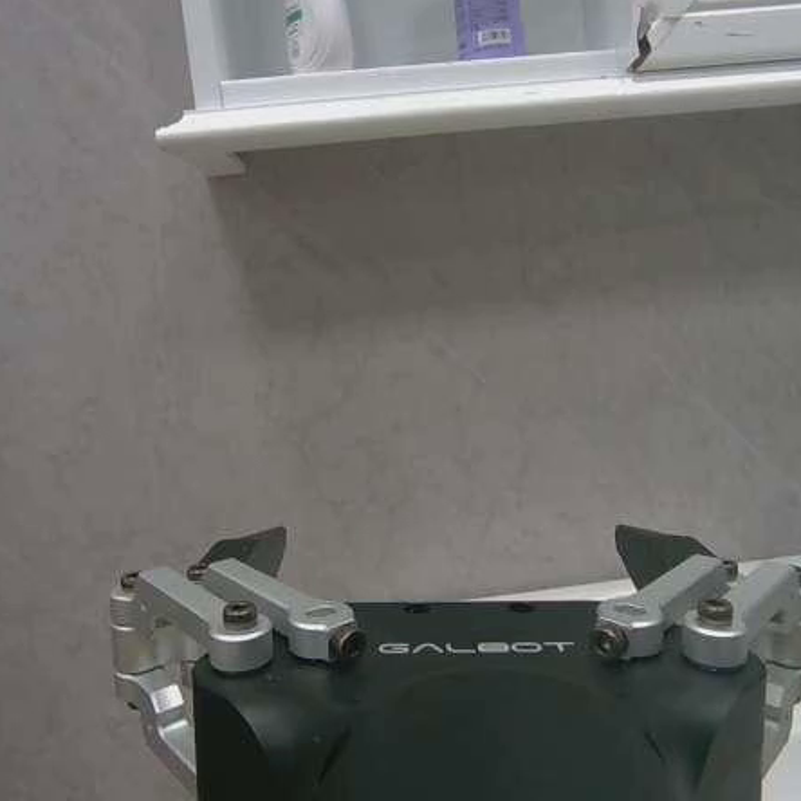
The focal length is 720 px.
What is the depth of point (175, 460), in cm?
57.6
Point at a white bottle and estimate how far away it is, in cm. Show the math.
Location: (318, 35)
Endpoints: (285, 4), (343, 0)
Apparent span = sqrt((343 - 285)**2 + (4 - 0)**2) = 58 px
Physical span ~ 3.7 cm
Distance from the camera = focal length * physical span / apparent span = 720 * 3.7 / 58 = 45.9 cm
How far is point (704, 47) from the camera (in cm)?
44.4
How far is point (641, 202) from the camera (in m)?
0.569
